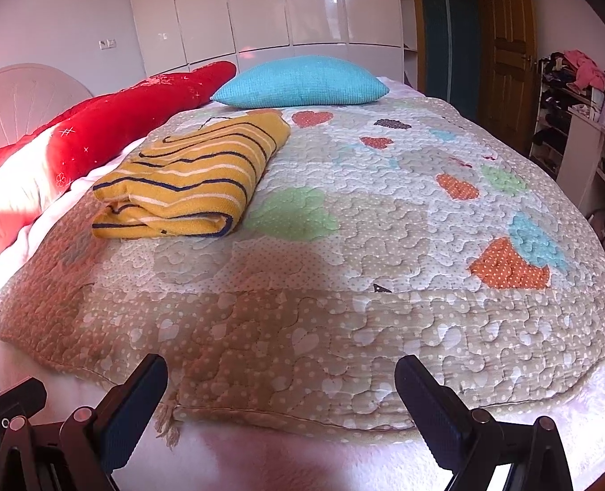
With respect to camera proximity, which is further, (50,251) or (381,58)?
(381,58)

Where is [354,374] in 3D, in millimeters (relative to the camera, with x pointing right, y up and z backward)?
(31, -74, -145)

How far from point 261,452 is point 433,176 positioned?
34.7 centimetres

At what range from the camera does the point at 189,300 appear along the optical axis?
0.192 metres

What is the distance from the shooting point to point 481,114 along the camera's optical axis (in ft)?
7.887

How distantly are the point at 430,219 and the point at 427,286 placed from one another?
93 mm

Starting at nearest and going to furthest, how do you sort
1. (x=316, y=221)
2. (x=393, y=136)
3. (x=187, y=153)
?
1. (x=316, y=221)
2. (x=187, y=153)
3. (x=393, y=136)

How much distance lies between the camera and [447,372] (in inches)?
5.41

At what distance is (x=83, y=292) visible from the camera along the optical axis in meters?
0.209

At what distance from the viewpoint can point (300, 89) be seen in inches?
23.66

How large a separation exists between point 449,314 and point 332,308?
0.277 feet

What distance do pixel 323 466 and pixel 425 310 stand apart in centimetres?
12.1

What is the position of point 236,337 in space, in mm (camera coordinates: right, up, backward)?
(-42, -59, -165)

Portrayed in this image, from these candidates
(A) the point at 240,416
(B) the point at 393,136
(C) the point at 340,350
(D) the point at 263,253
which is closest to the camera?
(A) the point at 240,416

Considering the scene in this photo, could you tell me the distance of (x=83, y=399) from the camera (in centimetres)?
12.9

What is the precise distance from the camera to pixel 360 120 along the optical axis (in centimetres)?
51.3

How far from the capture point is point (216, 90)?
0.995 m

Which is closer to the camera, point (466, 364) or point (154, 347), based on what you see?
point (466, 364)

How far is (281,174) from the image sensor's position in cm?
34.2

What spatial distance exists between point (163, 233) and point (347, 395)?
9.19 inches

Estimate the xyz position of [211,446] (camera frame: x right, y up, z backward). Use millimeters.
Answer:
(-50, -111, -116)

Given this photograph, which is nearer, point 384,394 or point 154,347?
point 384,394

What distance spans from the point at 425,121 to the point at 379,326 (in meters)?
0.519
